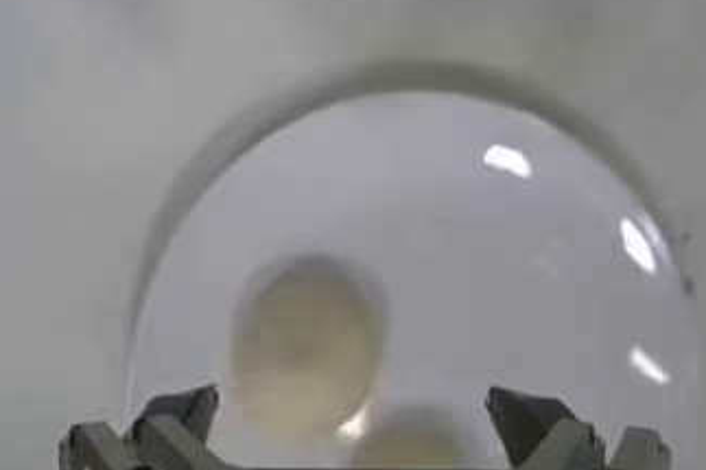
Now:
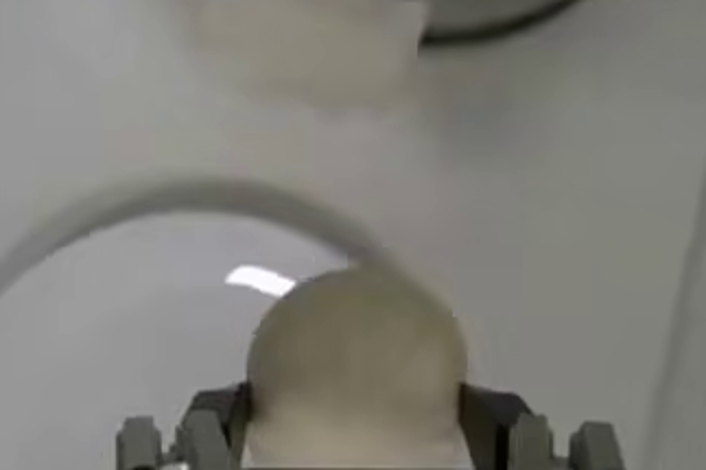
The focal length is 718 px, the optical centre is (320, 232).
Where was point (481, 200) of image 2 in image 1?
[680, 22]
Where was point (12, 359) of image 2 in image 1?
[210, 289]
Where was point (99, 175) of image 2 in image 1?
[256, 79]
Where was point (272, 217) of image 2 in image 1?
[449, 88]
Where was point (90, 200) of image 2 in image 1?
[252, 107]
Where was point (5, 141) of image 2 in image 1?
[152, 62]
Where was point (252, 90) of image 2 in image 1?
out of view
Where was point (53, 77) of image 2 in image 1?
out of view
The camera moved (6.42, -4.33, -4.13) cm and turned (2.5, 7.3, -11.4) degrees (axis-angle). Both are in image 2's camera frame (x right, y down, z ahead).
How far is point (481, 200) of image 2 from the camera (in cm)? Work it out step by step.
Match in image 1: (680, 22)
Lens distortion: small
Corrected for the turn = (680, 22) rotated by (-2.5, -7.3, 11.4) degrees = (598, 127)
Shift in x = 598 − 481 = 117 px
Pixels from centre = 598 − 320 = 278 px
Depth = (focal length × move right − pixels from centre × move ahead) / shift = (718 × 6.42 − 278 × (-4.13)) / 117 = (4609.56 − (-1148.14)) / 117 = 5757.7 / 117 = 49.2 cm
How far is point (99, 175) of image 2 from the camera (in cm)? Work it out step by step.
Match in image 1: (256, 79)
Lens distortion: small
Corrected for the turn = (256, 79) rotated by (-2.5, -7.3, 11.4) degrees = (193, 90)
Shift in x = 193 − 99 = 94 px
Pixels from centre = 193 − 320 = -127 px
Depth = (focal length × move right − pixels from centre × move ahead) / shift = (718 × 6.42 − (-127) × (-4.13)) / 94 = (4609.56 − 524.51) / 94 = 4085.05 / 94 = 43.5 cm
